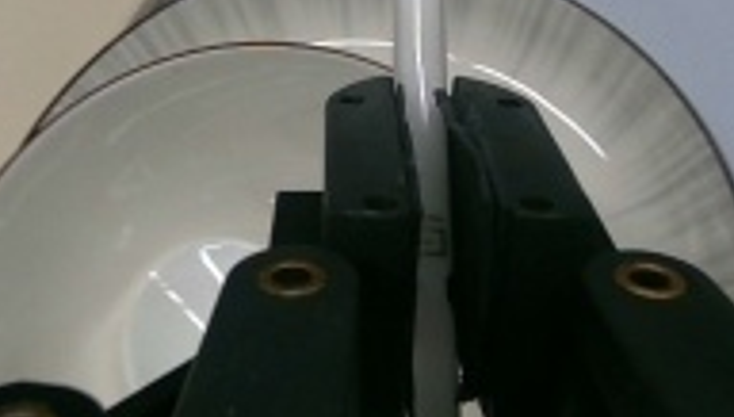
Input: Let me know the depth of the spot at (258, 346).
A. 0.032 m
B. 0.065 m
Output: B
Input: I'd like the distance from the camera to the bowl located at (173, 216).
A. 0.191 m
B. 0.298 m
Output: A
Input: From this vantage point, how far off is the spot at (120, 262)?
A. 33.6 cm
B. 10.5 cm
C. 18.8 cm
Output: C
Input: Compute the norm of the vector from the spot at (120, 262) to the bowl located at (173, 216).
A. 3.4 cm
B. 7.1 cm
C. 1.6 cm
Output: C
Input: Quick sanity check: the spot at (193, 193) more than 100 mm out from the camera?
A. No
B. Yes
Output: B
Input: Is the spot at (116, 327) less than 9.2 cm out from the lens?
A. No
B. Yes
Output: A
